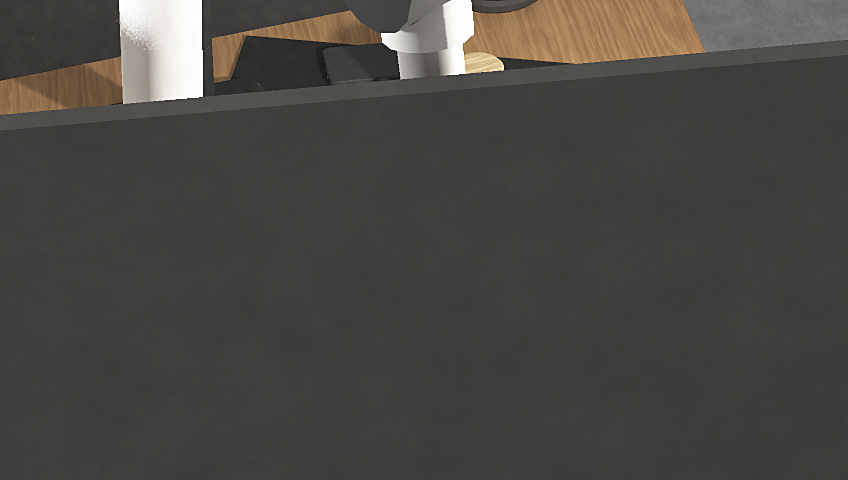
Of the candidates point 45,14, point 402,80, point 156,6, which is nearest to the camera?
point 402,80

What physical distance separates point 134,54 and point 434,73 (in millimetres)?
396

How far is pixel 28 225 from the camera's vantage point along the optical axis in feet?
6.194

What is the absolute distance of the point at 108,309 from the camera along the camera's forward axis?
1.951 m

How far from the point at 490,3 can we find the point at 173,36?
2.770 feet

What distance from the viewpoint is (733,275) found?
2.038 metres

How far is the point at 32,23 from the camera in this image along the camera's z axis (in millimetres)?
2658

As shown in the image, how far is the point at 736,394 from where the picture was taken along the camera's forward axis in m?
2.122

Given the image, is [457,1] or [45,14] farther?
[45,14]

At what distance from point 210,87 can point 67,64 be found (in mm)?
160

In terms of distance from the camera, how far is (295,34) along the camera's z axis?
3.004 metres

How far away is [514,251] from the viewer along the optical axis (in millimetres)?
1984

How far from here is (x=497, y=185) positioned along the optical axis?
1.940m

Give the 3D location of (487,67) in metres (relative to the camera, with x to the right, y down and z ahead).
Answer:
(0.069, -0.188, 2.746)

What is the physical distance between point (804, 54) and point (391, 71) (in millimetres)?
1060

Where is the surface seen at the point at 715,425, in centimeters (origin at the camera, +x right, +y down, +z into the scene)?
(24.8, 15.8, 214.0)

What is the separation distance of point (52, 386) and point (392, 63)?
1.035 m

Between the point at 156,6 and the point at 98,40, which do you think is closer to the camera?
the point at 156,6

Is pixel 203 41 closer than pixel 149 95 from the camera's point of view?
No

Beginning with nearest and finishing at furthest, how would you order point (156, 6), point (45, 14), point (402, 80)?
point (402, 80) < point (156, 6) < point (45, 14)

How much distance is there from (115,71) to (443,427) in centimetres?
99.5

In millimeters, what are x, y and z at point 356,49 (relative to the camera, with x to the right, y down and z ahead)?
(-79, -224, 2960)

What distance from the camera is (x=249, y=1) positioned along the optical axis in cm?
274.3
